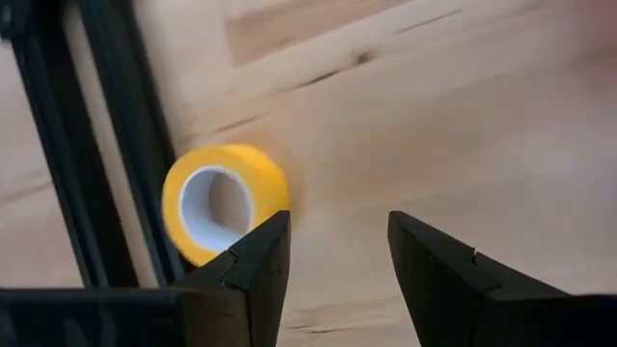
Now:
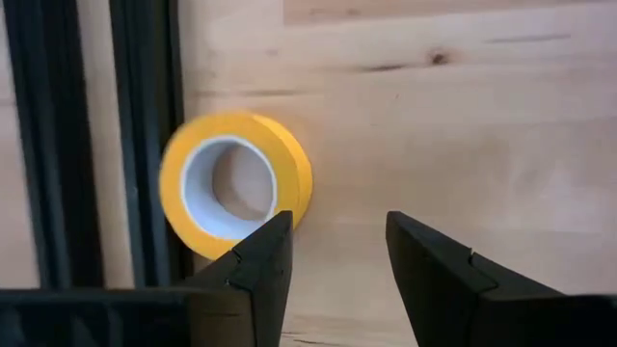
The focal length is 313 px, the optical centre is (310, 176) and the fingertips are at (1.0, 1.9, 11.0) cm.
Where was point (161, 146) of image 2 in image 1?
[160, 185]
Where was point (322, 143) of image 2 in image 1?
[290, 153]
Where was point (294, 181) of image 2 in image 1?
[267, 191]
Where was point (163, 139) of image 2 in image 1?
[160, 179]
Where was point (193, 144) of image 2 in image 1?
[182, 178]
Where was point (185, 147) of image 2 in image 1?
[177, 183]
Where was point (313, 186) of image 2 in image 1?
[290, 193]
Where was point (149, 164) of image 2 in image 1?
[155, 202]
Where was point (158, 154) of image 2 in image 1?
[159, 193]
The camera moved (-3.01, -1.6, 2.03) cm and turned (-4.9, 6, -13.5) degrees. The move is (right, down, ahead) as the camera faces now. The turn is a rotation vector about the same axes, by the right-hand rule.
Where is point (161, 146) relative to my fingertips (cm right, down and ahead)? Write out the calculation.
In image 1: (160, 185)
Lens distortion: small
Without the rotation = (160, 185) rotated by (4.9, -6, 13.5) degrees = (122, 117)
Parallax in x = 122 - 161 = -39 px
Pixels from centre = 122 - 310 = -188 px
Depth = (focal length · move right - pixels from centre · move ahead) / parallax = (313 · (-3.01) - (-188) · 2.03) / (-39) = (-942.13 - (-381.64)) / (-39) = -560.49 / (-39) = 14.4 cm
Right of the camera = (x - centre x) · depth / focal length = (161 - 310) · 14.4 / 313 = -6.9 cm
Down from the camera = (y - centre y) · depth / focal length = (146 - 176) · 14.4 / 313 = -1.4 cm
Offset = (right, down, depth) - fingertips = (-6.9, -1.4, 14.4) - (1.0, 1.9, 11.0) = (-7.9, -3.3, 3.4) cm
If I closed now, would that point be between the fingertips? no
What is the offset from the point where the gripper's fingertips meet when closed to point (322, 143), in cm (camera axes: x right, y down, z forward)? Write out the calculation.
In image 1: (290, 153)
Lens distortion: small
Without the rotation = (290, 153) rotated by (4.9, -6, 13.5) degrees = (266, 118)
Parallax in x = 266 - 322 = -56 px
Pixels from centre = 266 - 310 = -44 px
Depth = (focal length · move right - pixels from centre · move ahead) / parallax = (313 · (-3.01) - (-44) · 2.03) / (-56) = (-942.13 - (-89.32)) / (-56) = -852.81 / (-56) = 15.2 cm
Right of the camera = (x - centre x) · depth / focal length = (322 - 310) · 15.2 / 313 = 0.6 cm
Down from the camera = (y - centre y) · depth / focal length = (143 - 176) · 15.2 / 313 = -1.6 cm
Offset = (right, down, depth) - fingertips = (0.6, -1.6, 15.2) - (1.0, 1.9, 11.0) = (-0.4, -3.5, 4.2) cm
If I closed now, would that point be between the fingertips? no
